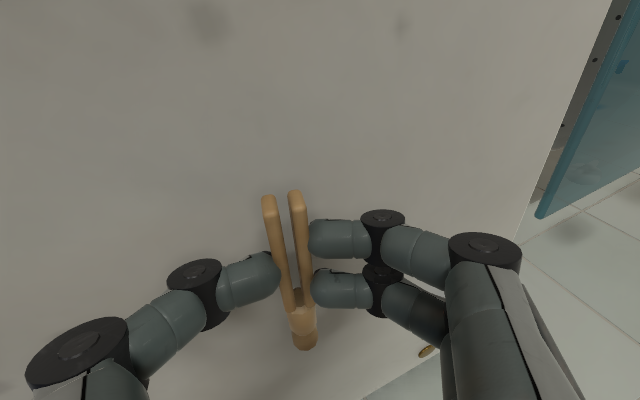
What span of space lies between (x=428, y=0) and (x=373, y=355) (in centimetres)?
32.5

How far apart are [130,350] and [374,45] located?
13.2cm

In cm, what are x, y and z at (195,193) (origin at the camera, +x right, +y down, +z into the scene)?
(-5.4, -0.3, 11.8)

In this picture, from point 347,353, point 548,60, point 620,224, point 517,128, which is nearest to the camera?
point 548,60

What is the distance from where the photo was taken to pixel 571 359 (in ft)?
1.35

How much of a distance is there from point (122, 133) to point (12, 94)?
0.03 m

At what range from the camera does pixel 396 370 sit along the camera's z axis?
37.6 cm

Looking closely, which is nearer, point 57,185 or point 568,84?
point 57,185

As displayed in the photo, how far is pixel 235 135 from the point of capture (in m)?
0.11

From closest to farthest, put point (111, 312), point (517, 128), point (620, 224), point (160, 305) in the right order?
point (160, 305)
point (111, 312)
point (517, 128)
point (620, 224)

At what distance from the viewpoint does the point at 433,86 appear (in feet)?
0.45

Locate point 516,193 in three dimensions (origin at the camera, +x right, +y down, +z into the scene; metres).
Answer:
(0.166, -0.005, 0.231)

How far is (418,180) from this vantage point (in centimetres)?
17.1

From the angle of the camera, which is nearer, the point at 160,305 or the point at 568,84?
the point at 160,305

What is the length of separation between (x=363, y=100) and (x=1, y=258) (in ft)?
0.51

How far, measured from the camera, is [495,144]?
0.18 meters

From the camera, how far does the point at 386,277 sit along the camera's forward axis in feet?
0.34

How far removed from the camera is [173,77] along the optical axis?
9.2cm

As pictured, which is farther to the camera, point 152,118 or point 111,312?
point 111,312

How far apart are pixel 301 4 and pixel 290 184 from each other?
73mm

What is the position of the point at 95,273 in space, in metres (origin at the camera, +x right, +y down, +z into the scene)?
(-0.099, 0.032, 0.120)

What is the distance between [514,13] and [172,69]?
155 mm

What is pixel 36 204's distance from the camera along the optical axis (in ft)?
0.32
